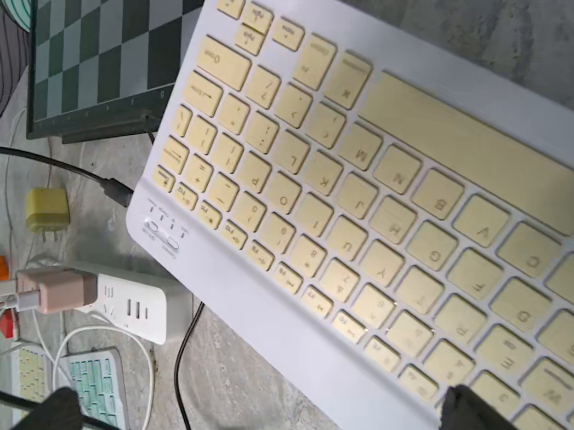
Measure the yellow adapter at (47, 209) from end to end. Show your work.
Actual size ≈ 4.7 cm
Endpoints: (47, 188), (47, 230)
Apparent size = 230 - 188 = 42 px
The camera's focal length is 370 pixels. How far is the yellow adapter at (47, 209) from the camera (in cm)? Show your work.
Distance = focal length * actual size / apparent size = 370 * 4.7 / 42 = 41.4 cm
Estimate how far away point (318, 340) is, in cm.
16.7
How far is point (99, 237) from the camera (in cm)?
39.1
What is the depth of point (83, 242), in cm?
41.7
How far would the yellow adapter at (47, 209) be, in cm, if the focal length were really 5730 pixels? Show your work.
Distance = focal length * actual size / apparent size = 5730 * 4.7 / 42 = 641.2 cm
